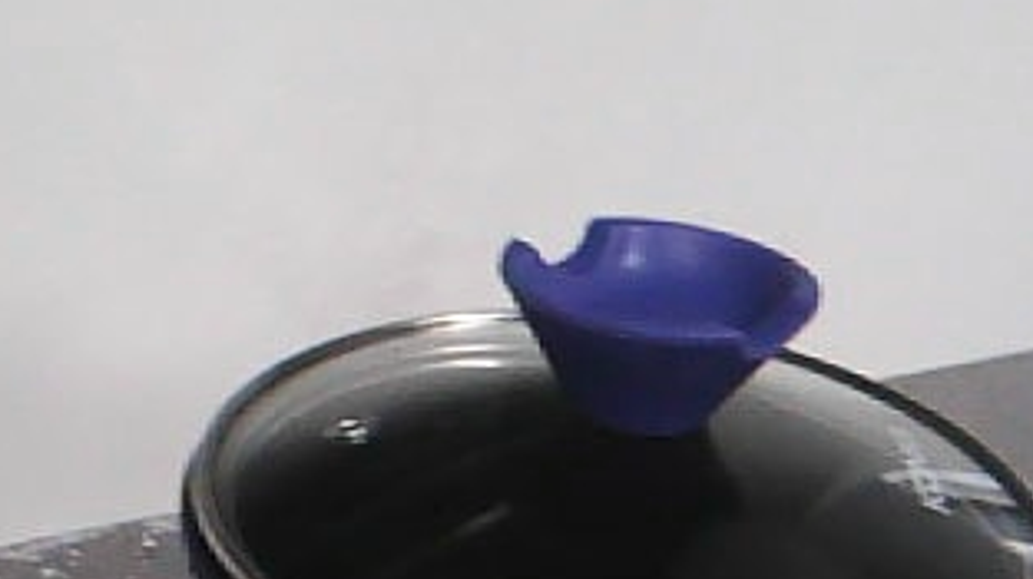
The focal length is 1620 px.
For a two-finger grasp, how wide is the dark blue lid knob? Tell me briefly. Width-wise, the dark blue lid knob comes in at 1.9 inches.
